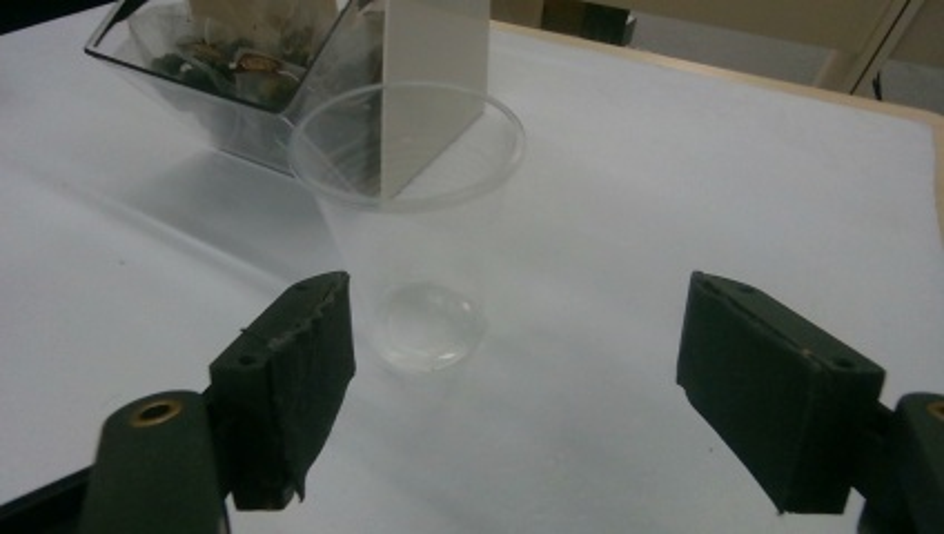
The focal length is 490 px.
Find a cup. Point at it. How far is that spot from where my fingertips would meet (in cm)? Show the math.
Where the fingertips would meet: at (509, 295), depth ≈ 11.2 cm
Cup: at (408, 150), depth ≈ 18.1 cm
Ahead = object depth - fingertip depth = 18.1 - 11.2 = 6.9 cm
Right of the fingertips ≈ -3.2 cm
Down from the fingertips ≈ -5.0 cm
Total distance = √(ahead² + right² + down²) = √(6.9² + (-3.2)² + (-5.0)²) = 9.1 cm
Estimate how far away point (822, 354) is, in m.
0.068
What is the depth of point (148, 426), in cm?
5.9
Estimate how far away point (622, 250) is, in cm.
24.8
